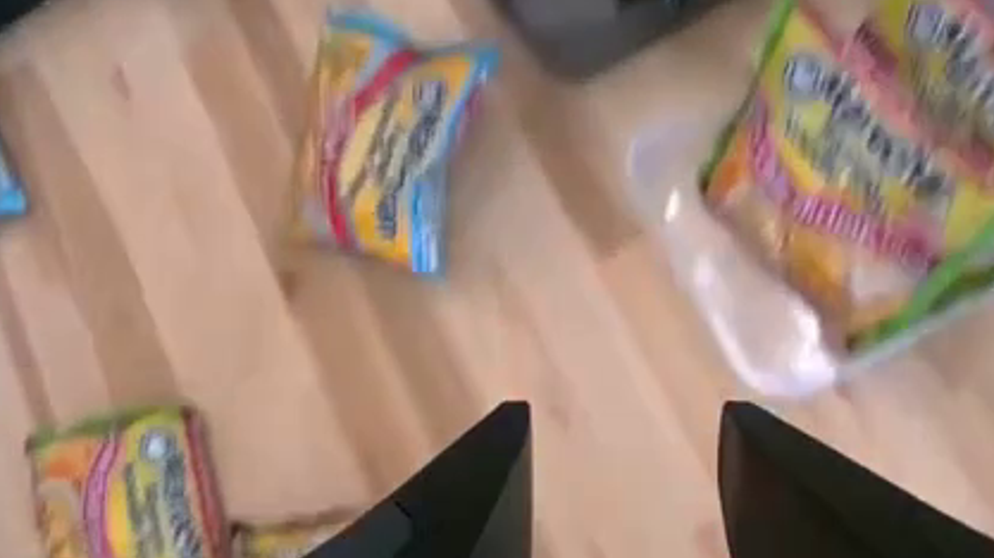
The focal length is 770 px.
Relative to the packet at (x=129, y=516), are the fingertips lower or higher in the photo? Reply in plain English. The fingertips are higher in the photo.
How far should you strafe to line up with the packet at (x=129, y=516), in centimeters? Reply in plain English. Lining my fingers up with the packet at (x=129, y=516) takes a sideways move of 25.1cm left.
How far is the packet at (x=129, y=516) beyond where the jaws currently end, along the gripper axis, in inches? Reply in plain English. Along the gripper's pointing direction, the packet at (x=129, y=516) lies ahead of the fingertips by 10.3in.
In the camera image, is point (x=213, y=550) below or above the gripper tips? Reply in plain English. Point (x=213, y=550) appears below the gripper tips in the camera image.
